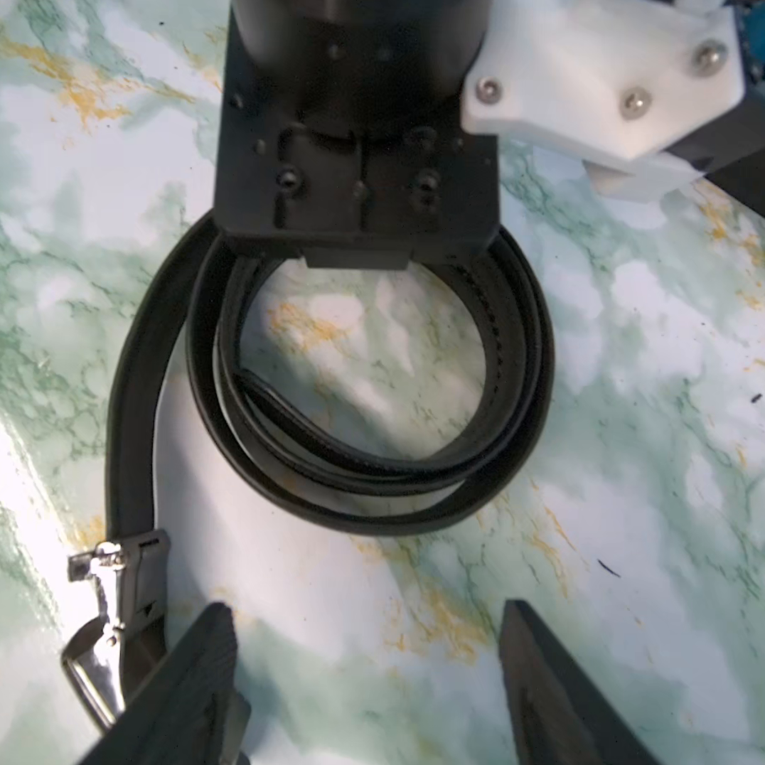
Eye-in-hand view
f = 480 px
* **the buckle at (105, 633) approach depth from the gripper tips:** 3.4 cm
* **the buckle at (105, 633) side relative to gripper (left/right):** left
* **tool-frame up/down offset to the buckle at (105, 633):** 5.1 cm down
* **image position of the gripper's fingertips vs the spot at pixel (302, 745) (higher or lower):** higher
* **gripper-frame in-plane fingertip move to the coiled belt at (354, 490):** 0.1 cm to the left / 2.6 cm down
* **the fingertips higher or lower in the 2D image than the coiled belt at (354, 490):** lower
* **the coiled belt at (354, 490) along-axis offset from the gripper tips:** 6.8 cm
